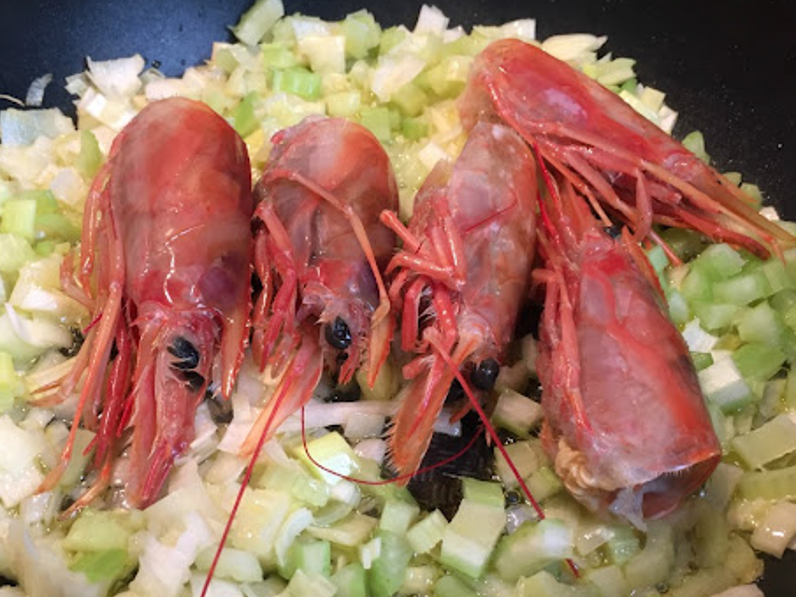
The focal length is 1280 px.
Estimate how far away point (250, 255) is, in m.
0.260
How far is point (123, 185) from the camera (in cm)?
26.3
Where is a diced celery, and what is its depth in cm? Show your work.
Pixel: (533, 548)
Endpoints: (494, 566), (571, 529)
Span in pixels = √((571 − 494)² + (566 − 529)²) = 85 px
Physical span ≈ 1.5 cm
Depth = focal length × physical span ÷ span in pixels = 1280 × 1.5 ÷ 85 = 22.6 cm
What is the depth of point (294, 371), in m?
0.246
